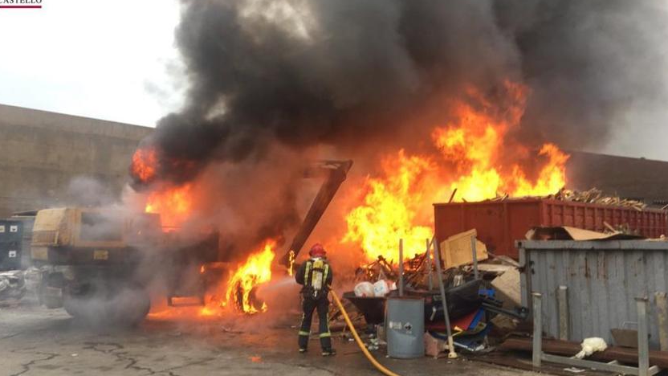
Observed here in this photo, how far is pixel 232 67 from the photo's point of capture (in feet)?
40.0

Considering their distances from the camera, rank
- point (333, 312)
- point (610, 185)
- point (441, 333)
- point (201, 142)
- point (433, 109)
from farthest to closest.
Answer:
point (610, 185)
point (433, 109)
point (201, 142)
point (333, 312)
point (441, 333)

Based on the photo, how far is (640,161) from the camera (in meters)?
24.2

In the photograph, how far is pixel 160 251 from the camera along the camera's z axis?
10.1m

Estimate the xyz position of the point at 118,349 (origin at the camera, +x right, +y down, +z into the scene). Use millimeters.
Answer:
(-3128, 2348, 7524)

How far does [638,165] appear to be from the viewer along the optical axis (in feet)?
79.2

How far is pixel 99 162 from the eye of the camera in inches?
941

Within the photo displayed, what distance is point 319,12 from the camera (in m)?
12.1

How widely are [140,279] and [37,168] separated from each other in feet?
50.4

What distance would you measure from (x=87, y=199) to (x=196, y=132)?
286 centimetres

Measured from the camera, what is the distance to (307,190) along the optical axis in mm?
13822

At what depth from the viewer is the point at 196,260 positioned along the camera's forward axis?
10558 mm

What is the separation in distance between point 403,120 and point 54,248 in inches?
339

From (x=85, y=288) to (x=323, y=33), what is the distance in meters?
7.41

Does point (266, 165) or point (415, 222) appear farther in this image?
point (415, 222)

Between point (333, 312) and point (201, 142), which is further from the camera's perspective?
point (201, 142)

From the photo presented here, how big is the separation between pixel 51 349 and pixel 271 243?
5415 mm

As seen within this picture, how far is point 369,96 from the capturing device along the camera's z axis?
492 inches

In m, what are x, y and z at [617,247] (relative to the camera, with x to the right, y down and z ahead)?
(3.25, 0.69, 5.95)

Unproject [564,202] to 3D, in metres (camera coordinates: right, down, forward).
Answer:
(4.64, 0.30, 10.44)

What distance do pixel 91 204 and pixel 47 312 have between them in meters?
2.78

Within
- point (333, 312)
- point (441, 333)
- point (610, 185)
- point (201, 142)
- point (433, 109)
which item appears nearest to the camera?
point (441, 333)
